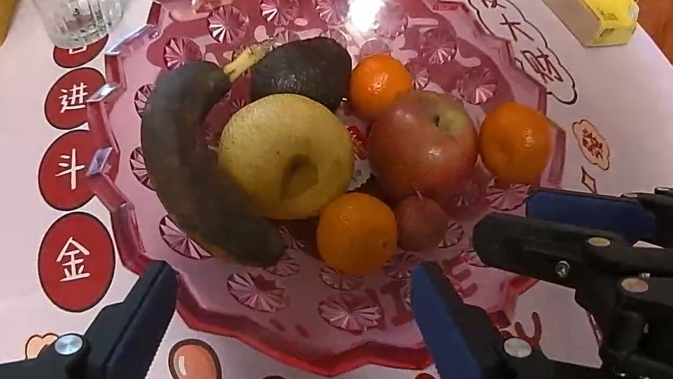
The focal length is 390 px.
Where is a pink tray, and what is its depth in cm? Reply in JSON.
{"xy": [317, 319], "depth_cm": 15.3}
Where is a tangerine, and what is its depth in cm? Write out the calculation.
Location: (355, 236)
Edges: (356, 192), (356, 275)
Span in the image = 275 - 192 = 83 px
Actual span ≈ 4.0 cm
Distance from the camera = focal length × actual span / span in the image = 390 × 4.0 / 83 = 18.8 cm
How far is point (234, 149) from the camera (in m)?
0.185
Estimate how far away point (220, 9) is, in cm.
25.5
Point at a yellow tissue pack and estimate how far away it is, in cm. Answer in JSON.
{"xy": [592, 4], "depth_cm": 34.3}
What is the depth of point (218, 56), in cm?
25.5
